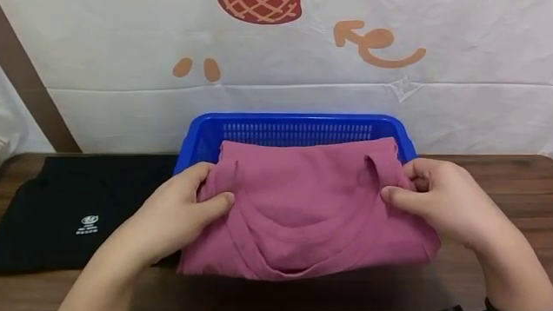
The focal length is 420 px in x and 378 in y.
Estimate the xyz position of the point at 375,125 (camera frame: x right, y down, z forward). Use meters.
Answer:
(0.170, -0.058, 0.705)

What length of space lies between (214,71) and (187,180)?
252 millimetres

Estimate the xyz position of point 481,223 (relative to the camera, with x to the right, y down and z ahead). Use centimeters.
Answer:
(19.4, 7.1, 39.1)

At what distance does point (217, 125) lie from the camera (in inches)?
27.56

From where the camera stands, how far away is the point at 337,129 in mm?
723

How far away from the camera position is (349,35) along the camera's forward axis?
0.595 meters

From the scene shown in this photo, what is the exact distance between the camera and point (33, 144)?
78.1 cm

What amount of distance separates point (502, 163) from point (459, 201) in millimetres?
445

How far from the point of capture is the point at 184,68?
618 mm

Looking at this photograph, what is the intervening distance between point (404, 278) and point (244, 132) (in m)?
0.358

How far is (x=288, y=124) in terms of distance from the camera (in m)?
0.720

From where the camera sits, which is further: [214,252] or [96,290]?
[214,252]

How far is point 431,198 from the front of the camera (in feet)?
1.377

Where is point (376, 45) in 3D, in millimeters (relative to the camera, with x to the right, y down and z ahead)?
(151, -185, 606)

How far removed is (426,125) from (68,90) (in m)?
0.587

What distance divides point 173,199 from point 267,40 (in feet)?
0.986

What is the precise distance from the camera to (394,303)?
57.7 cm

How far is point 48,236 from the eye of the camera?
63.8 cm

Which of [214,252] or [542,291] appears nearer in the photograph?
[542,291]

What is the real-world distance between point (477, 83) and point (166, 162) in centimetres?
55.5
